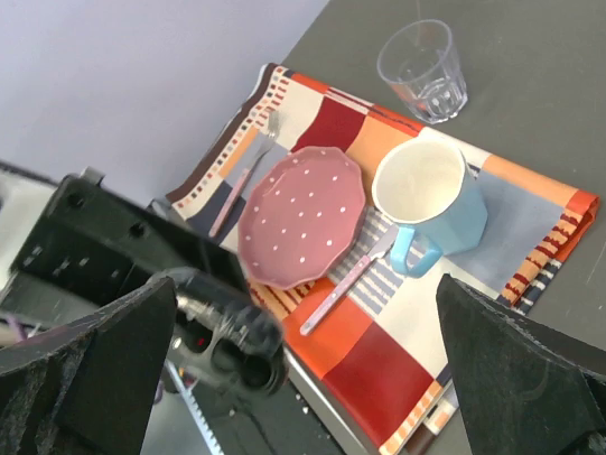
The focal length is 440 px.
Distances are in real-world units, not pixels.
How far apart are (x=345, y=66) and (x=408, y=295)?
0.371 m

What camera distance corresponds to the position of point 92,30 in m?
0.618

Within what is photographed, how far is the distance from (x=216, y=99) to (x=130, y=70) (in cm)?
14.7

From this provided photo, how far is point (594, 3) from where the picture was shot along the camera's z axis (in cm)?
45.6

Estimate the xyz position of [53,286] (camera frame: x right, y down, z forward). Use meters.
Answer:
(-0.123, 0.029, 0.218)

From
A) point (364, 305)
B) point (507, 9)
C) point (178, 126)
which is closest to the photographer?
point (364, 305)

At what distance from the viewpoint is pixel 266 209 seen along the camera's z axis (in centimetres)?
61.2

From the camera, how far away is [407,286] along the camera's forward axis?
45.4cm

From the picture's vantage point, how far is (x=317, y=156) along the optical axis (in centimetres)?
58.5

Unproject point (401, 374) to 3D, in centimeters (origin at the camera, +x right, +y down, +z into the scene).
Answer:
(9.5, 14.2, 41.9)

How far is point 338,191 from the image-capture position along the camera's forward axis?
0.547 metres

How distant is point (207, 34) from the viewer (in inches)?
27.68

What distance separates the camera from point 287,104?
68.8 centimetres

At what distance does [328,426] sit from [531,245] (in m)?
0.265

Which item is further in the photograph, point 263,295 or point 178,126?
point 178,126

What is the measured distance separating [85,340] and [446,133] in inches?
18.84

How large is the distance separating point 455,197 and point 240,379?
0.750ft

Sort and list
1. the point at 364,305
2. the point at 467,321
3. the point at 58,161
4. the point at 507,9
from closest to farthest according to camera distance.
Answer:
the point at 467,321, the point at 364,305, the point at 507,9, the point at 58,161

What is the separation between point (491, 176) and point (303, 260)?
23.4 centimetres

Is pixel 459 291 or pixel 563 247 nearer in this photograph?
pixel 459 291

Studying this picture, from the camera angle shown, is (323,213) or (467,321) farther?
(323,213)

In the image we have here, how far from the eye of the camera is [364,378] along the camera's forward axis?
43.8 cm

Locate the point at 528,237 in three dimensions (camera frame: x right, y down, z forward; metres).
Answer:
(0.207, 0.009, 0.394)
